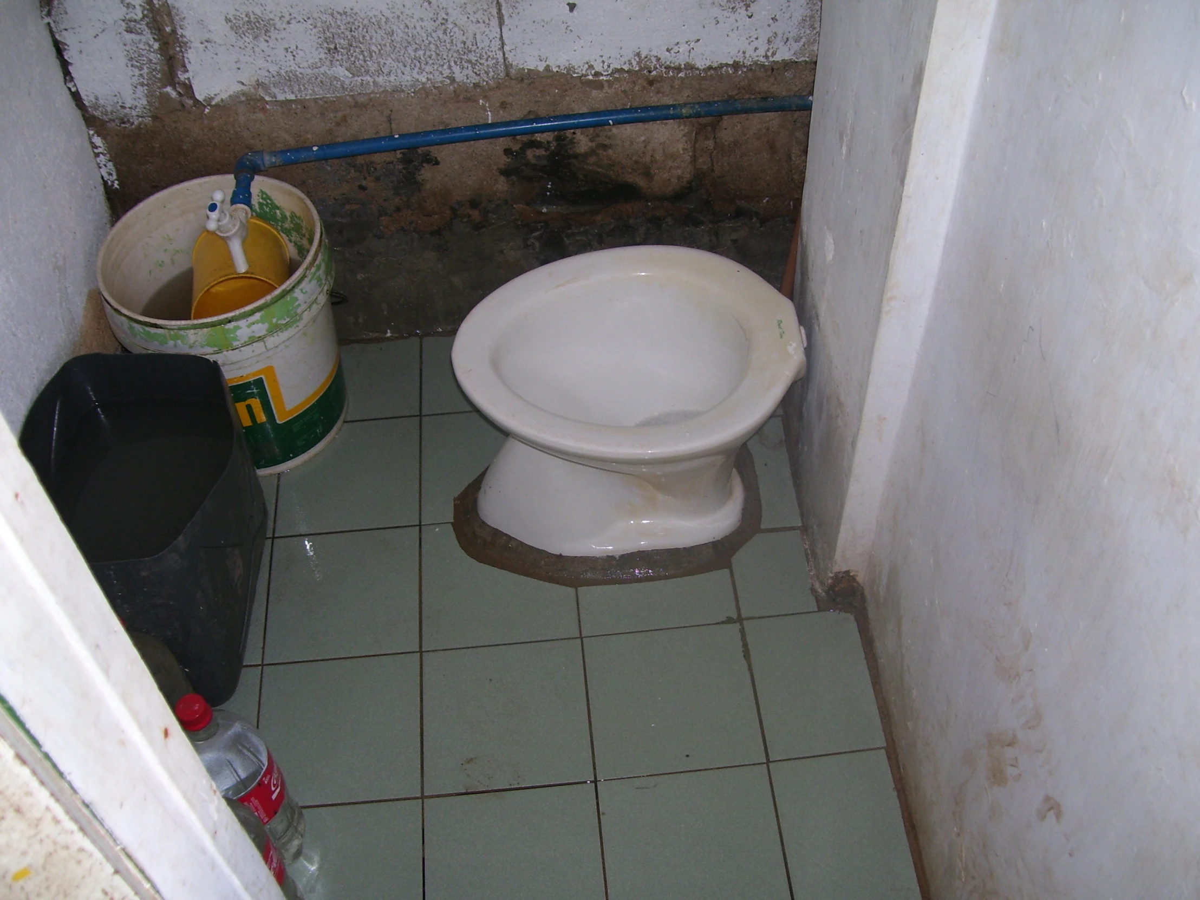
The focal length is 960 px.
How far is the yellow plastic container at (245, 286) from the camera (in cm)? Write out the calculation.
Opposite edges: (192, 317), (280, 234)
Actual size ≈ 22.9 cm
Size in the image = √((280 - 192)² + (317 - 234)²) = 121 px
Distance = focal length · actual size / size in the image = 960 · 22.9 / 121 = 181.7 cm
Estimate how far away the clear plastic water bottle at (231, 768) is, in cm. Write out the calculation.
Opposite edges: (193, 693), (295, 860)
Actual size ≈ 27.9 cm
Size in the image = √((295 - 193)² + (860 - 693)²) = 196 px
Distance = focal length · actual size / size in the image = 960 · 27.9 / 196 = 136.7 cm
